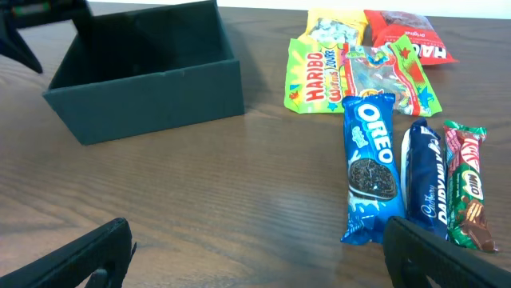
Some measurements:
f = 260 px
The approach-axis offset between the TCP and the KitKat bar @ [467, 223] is 0.09 m.
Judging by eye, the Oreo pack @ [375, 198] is 0.20 m from the camera.
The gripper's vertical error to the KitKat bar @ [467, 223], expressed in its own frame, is 0.07 m down.
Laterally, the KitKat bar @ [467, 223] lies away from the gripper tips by 0.17 m to the right.
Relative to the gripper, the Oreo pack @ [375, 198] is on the right.
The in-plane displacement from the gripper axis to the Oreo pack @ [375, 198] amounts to 0.09 m to the right and 0.05 m down.
